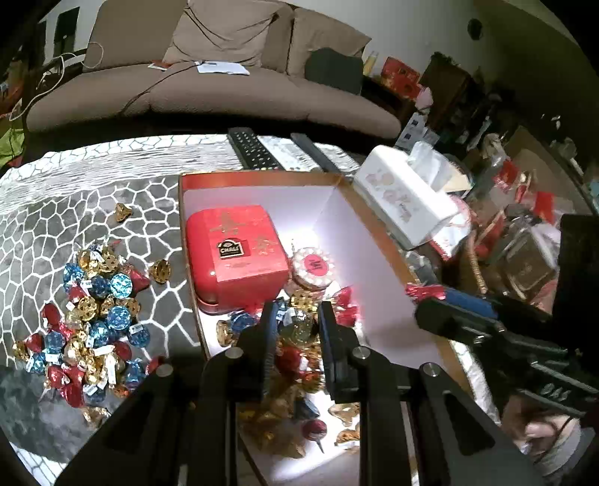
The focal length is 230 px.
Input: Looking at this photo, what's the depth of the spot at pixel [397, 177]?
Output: Close to 32.0 cm.
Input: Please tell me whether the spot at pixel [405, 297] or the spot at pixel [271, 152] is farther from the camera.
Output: Looks like the spot at pixel [271, 152].
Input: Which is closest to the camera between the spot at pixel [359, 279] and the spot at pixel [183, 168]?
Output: the spot at pixel [359, 279]
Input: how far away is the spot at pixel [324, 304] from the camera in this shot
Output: 11.7 cm from the camera.
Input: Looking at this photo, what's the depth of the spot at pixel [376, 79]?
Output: Roughly 138.3 cm.
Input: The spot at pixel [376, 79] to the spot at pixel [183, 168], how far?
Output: Just about 182.6 cm.
